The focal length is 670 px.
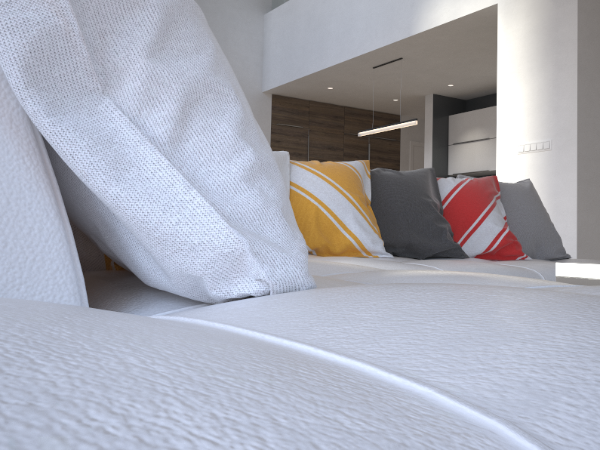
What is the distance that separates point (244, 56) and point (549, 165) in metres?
4.92

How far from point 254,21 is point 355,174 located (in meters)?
6.73

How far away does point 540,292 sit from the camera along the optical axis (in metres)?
0.46

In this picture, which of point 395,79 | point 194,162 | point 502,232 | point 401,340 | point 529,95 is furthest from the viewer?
point 395,79

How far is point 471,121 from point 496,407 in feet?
28.2

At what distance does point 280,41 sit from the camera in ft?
27.9

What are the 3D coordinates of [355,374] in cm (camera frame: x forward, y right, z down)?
(25, 2, 6)

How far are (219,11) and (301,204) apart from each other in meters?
6.74

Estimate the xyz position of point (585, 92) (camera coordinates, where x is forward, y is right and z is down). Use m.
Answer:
(4.80, 2.07, -0.96)

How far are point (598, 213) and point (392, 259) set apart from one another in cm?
305

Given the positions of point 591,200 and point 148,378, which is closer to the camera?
point 148,378

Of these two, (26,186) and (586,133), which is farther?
(586,133)

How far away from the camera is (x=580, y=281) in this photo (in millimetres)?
1539

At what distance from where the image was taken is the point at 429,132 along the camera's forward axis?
28.5ft

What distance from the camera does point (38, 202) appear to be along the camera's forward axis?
0.56 m

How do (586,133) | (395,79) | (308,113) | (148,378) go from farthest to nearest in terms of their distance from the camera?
(308,113), (395,79), (586,133), (148,378)

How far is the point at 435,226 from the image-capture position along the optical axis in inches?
105

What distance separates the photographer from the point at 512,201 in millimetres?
3155

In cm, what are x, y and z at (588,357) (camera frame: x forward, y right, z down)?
(28, 12, 5)

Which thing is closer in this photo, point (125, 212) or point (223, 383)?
point (223, 383)

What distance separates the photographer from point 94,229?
2.19ft

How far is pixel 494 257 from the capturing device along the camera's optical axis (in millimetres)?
2890

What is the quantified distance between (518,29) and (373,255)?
3523mm
